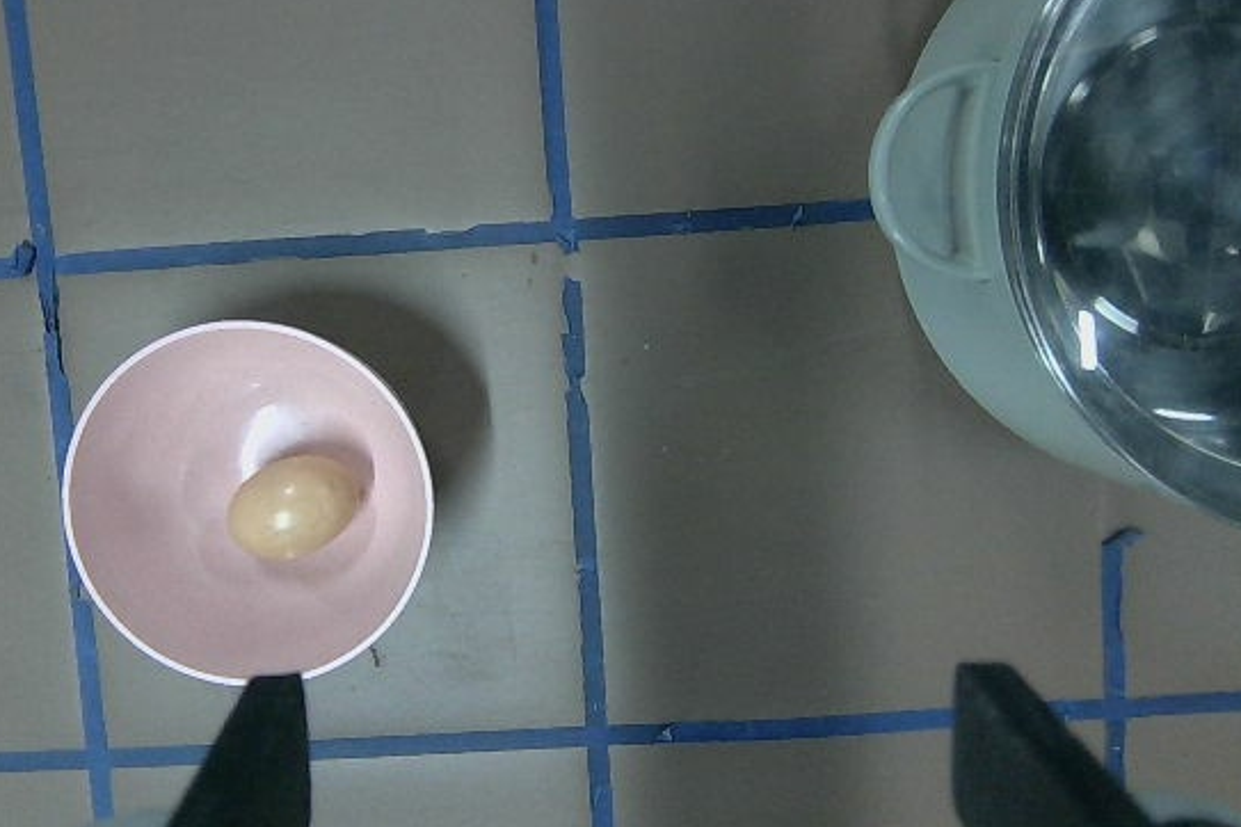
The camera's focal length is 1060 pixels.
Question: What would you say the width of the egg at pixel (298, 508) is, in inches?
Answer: Maybe 1.7 in.

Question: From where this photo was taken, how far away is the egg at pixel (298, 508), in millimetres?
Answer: Maybe 453 mm.

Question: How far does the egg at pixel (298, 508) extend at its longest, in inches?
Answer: Approximately 2.5 in.

